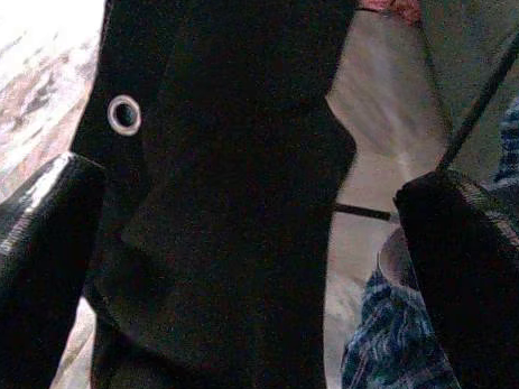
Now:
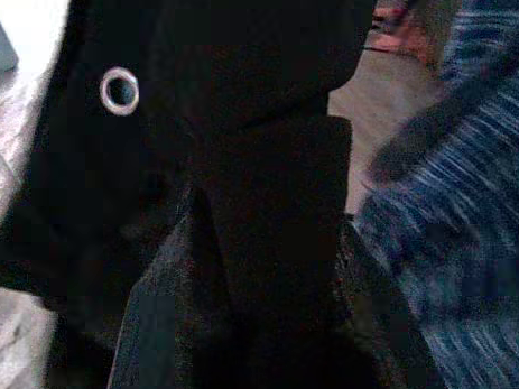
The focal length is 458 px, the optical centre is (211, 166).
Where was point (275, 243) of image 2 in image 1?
on the gripper
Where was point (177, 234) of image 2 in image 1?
on the gripper
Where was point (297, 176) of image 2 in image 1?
on the gripper
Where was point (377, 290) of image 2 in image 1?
on the gripper
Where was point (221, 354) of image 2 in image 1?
on the gripper
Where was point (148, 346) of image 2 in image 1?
on the gripper
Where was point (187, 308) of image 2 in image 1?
on the gripper
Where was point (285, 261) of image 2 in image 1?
on the gripper
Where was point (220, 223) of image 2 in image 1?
on the gripper
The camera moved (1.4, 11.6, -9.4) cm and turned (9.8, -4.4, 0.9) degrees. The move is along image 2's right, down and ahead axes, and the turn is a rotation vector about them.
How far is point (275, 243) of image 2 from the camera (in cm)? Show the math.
Match in image 1: it moves with the camera, so can't triangulate
Depth by eye ≈ 5.9 cm
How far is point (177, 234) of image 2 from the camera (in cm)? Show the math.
Match in image 1: it moves with the camera, so can't triangulate
Depth by eye ≈ 6.7 cm
